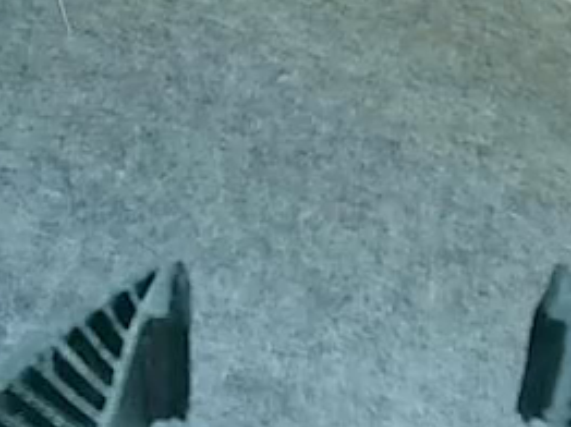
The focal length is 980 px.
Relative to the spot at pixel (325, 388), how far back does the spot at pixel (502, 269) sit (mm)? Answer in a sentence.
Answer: I'd say 64 millimeters.
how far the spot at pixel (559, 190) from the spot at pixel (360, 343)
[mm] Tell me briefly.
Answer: Close to 139 millimeters.
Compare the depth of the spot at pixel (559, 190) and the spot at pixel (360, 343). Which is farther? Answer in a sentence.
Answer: It would be the spot at pixel (559, 190).
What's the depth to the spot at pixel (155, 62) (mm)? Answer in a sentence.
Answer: It's roughly 348 millimeters from the lens.
